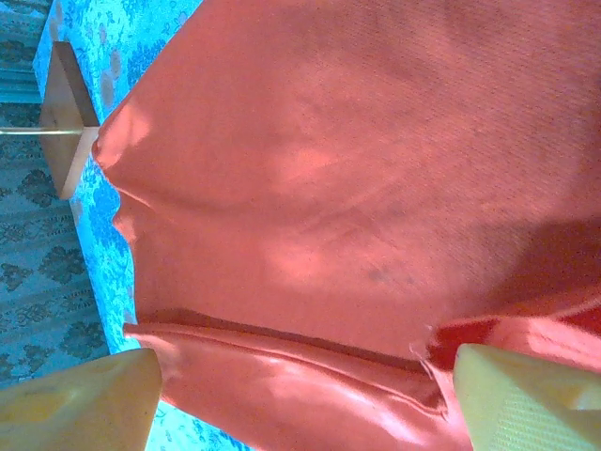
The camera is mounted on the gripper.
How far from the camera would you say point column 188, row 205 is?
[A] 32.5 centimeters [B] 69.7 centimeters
[A] 32.5 centimeters
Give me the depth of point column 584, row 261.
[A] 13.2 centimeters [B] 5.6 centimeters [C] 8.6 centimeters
[A] 13.2 centimeters
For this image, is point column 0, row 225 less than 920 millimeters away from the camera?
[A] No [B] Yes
[B] Yes
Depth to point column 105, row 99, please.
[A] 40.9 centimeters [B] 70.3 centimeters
[A] 40.9 centimeters
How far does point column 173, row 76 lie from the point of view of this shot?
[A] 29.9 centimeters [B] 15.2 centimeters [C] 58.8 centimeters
[A] 29.9 centimeters
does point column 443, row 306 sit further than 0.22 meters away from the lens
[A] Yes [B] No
[B] No
